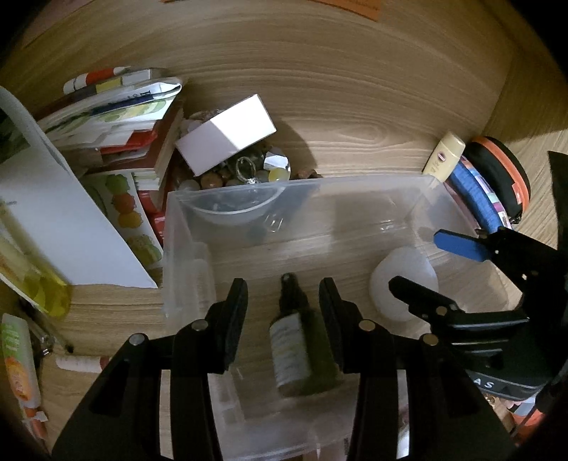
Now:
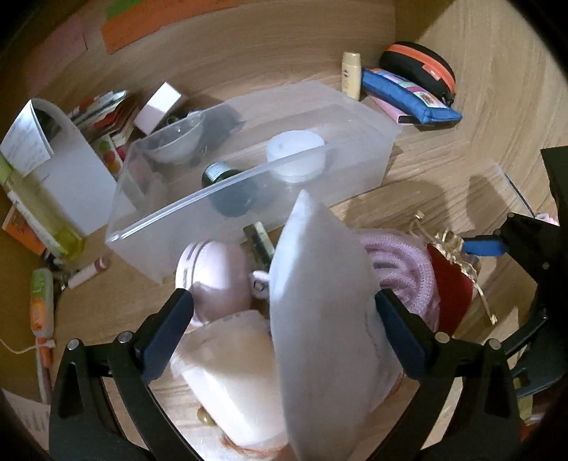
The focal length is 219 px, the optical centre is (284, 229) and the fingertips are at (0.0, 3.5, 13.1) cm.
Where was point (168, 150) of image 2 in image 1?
[228, 217]
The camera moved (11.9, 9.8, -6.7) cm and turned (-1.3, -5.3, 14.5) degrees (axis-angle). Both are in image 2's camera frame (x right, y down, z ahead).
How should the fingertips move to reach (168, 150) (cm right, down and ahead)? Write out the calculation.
Match in image 1: (228, 217)
Lens distortion: too large to triangulate
Estimated depth ≈ 24.0 cm
Right of the camera ≈ -14.9 cm
Down from the camera ≈ -10.2 cm
Offset = (right, down, depth) - fingertips = (-14.9, -10.2, 24.0) - (0.0, 3.5, 13.1) = (-14.9, -13.7, 10.9) cm
Between the fingers? no
